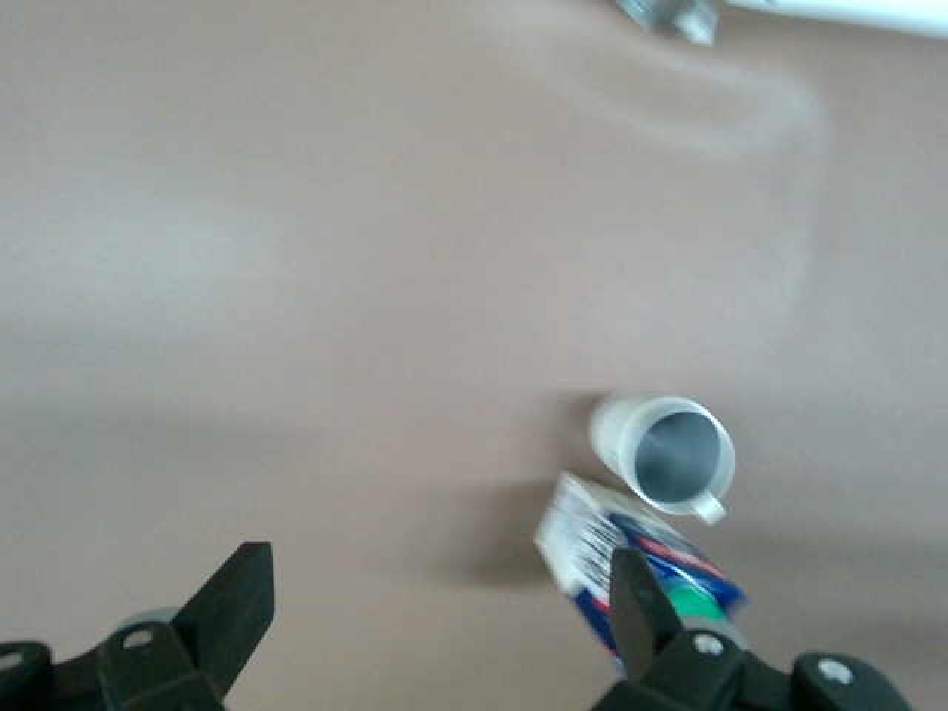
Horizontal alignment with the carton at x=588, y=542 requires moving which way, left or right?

Right

